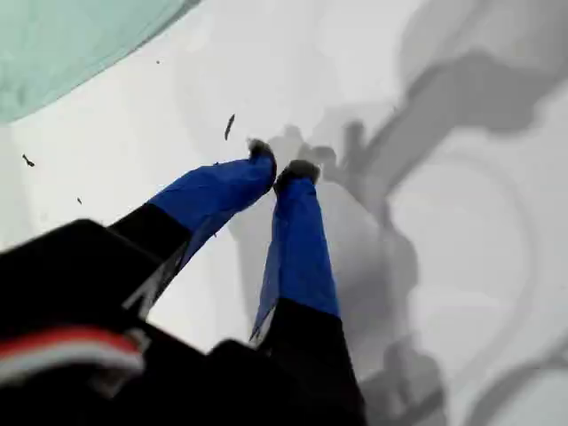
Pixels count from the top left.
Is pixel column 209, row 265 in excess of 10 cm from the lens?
yes
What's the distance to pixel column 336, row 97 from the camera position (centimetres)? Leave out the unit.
13.7
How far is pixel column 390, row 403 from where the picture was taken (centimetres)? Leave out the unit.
15.4
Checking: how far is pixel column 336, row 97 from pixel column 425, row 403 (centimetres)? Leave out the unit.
10.6
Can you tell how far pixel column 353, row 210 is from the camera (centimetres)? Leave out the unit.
14.4
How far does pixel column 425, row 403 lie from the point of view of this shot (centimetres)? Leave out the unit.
14.8
